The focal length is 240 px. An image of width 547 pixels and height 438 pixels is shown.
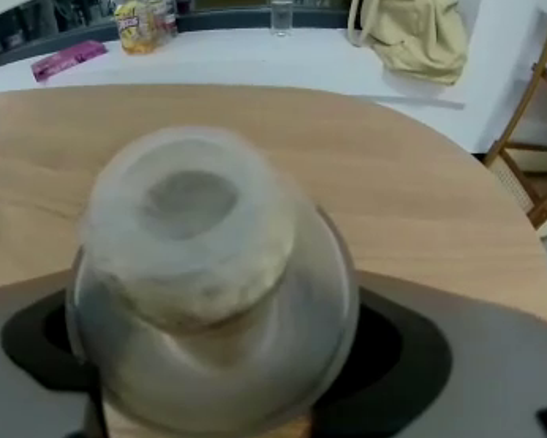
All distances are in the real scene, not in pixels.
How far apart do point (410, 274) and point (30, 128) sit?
390mm

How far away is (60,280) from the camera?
65 mm

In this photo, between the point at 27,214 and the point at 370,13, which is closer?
the point at 27,214

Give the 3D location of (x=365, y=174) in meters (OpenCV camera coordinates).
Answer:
(0.068, -0.030, 0.174)

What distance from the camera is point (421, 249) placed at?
145 millimetres

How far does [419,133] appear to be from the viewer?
7.93 inches

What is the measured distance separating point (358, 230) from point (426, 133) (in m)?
0.131

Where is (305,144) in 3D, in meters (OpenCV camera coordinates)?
(0.027, -0.058, 0.187)

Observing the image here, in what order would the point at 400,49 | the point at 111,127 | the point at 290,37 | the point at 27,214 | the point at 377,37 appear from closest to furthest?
the point at 27,214
the point at 111,127
the point at 400,49
the point at 377,37
the point at 290,37

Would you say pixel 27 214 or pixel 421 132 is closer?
pixel 27 214

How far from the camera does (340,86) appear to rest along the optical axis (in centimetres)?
51.5

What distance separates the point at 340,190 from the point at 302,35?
63.4 cm

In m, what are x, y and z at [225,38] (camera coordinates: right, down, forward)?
(-0.116, -0.507, 0.538)

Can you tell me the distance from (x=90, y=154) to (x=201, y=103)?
12.2 cm

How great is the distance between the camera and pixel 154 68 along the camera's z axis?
1.445ft

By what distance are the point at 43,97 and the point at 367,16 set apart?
0.706m

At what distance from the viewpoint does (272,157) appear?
7.00 inches

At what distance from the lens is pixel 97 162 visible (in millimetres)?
161

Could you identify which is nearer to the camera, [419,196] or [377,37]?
[419,196]

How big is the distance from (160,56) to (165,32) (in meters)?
0.135

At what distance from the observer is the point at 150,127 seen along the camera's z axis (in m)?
0.189

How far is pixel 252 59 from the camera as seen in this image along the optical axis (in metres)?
0.458

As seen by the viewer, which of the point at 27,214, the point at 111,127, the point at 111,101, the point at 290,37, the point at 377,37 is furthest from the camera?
the point at 290,37
